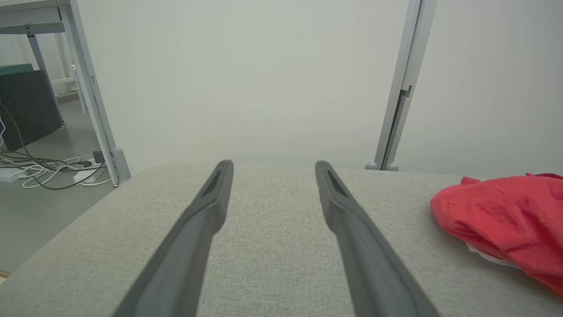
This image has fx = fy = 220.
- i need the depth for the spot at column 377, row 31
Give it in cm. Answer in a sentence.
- From the viewpoint of this photo, the spot at column 377, row 31 is 57.9 cm away.
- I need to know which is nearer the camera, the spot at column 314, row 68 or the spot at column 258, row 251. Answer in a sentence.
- Comparing how far the spot at column 314, row 68 and the spot at column 258, row 251 are from the camera, the nearer is the spot at column 258, row 251.
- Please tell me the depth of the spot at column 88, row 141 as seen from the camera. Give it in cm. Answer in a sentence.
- The camera is separated from the spot at column 88, row 141 by 148.5 cm.
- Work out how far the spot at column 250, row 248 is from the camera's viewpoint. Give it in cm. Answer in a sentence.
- The distance from the camera to the spot at column 250, row 248 comes out to 26.1 cm.
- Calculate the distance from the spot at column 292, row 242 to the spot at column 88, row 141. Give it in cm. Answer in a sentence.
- The estimated distance from the spot at column 88, row 141 to the spot at column 292, row 242 is 185.9 cm.
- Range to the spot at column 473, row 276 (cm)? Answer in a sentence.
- In camera coordinates, the spot at column 473, row 276 has a depth of 22.5 cm.
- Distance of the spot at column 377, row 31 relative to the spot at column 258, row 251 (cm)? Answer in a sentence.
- distance from the spot at column 258, row 251 to the spot at column 377, row 31 is roughly 62.8 cm
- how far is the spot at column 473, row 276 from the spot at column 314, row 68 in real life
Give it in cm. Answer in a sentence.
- Taking depth into account, the spot at column 314, row 68 and the spot at column 473, row 276 are 58.0 cm apart.
